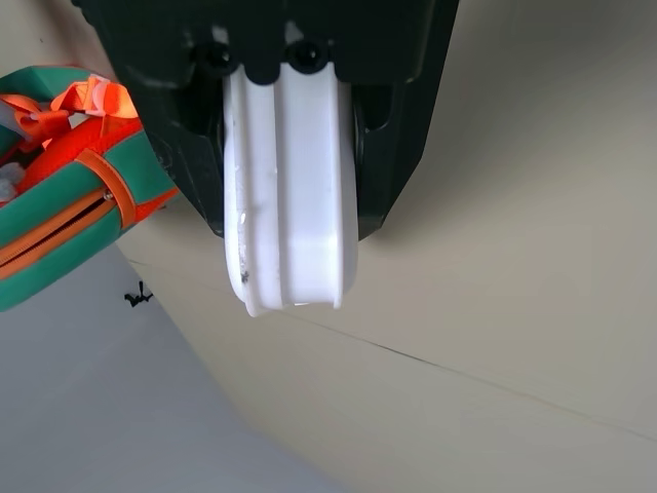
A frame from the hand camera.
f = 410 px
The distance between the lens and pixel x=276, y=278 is 0.09 metres.
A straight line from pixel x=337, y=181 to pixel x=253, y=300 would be 0.03 metres long.
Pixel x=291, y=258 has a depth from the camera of 0.09 metres.
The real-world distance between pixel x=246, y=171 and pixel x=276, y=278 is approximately 0.02 metres.
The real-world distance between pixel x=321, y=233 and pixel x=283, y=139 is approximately 0.02 metres.
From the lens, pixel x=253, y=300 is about 0.09 metres away.
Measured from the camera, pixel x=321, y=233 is 0.08 metres away.
